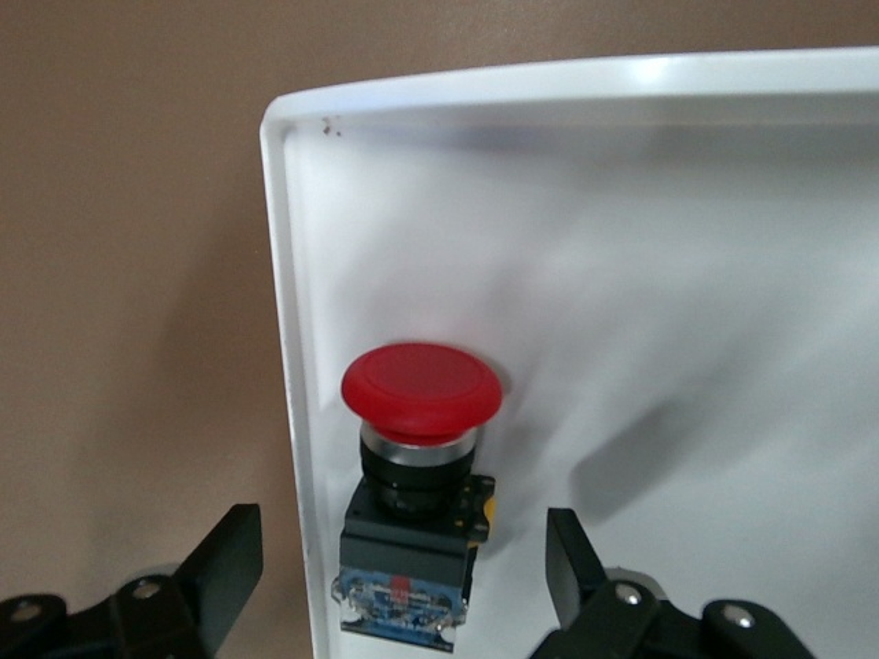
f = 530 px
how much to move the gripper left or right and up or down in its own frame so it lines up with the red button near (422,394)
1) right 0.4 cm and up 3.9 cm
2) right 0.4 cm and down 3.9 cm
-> 1
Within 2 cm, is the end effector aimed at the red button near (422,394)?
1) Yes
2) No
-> 2
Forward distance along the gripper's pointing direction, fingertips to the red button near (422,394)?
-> 0.9 cm
